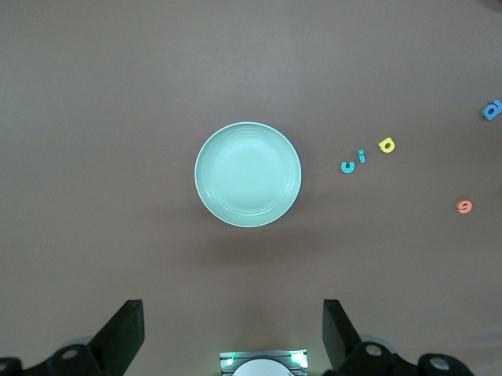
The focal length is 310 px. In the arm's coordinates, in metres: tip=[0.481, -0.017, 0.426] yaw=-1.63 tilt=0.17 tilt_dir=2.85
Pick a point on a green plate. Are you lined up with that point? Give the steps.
Green plate: pixel (248, 168)
Where the gripper would land: (256, 168)
Offset right in the image ≈ -0.015 m
Offset up in the image ≈ -0.001 m
Image right, in the arm's axes = (cos(yaw), sin(yaw)) = (cos(-1.63), sin(-1.63)) = (-0.059, -0.998)
Image up, in the arm's axes = (-sin(yaw), cos(yaw)) = (0.998, -0.059)
Move = offset right × image right + offset up × image up = -0.015 × (-0.059, -0.998) + (-0.001) × (0.998, -0.059) = (0.000, 0.015) m
New position = tip + move = (0.481, -0.017) + (0.000, 0.015) = (0.481, -0.002) m
Length of the move = √(0.000² + 0.015²) = 0.015 m
Lined up (within 0.02 m)? 0.015 < 0.02, so yes
